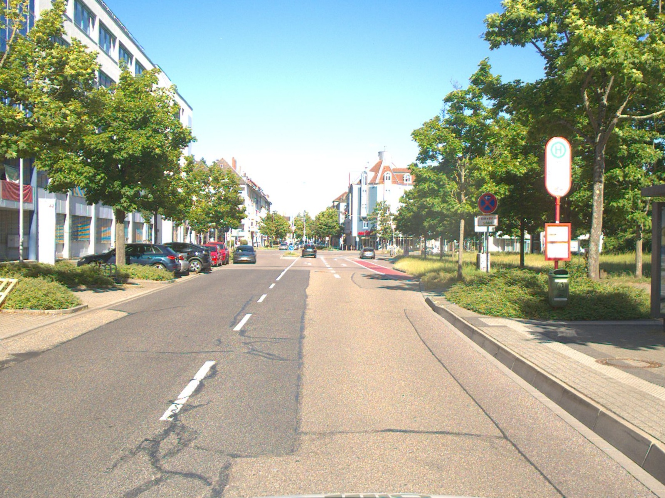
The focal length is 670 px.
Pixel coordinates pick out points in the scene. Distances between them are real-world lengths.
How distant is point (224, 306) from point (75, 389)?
9.35 metres

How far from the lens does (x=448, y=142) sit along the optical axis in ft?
88.5

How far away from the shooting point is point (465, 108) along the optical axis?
27227 millimetres

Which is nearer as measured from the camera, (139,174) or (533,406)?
(533,406)

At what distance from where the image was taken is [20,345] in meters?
10.2

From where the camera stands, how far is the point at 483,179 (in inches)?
1118

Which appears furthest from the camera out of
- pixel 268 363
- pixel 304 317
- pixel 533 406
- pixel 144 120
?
pixel 144 120

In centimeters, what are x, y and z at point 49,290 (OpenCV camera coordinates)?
(-623, 88, 1487)

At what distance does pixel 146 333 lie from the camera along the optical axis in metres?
11.2

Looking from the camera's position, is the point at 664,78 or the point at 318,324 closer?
the point at 318,324

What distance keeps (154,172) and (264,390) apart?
810 inches

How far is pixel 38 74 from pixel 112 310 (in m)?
5.27

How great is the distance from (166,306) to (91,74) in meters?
5.43

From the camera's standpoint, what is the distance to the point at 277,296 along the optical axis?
19.4 metres

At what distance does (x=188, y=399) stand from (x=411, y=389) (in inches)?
90.6

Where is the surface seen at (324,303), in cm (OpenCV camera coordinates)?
(-21, 135, 1754)

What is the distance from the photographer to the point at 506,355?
9609 millimetres

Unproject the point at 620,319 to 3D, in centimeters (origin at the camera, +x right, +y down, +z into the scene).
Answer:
(572, 133, 1324)

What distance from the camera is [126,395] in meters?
6.68

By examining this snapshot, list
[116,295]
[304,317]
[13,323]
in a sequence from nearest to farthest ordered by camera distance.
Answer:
[13,323]
[304,317]
[116,295]

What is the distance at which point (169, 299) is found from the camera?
1865cm

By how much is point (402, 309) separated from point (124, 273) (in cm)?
1354

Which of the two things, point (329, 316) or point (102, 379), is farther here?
point (329, 316)
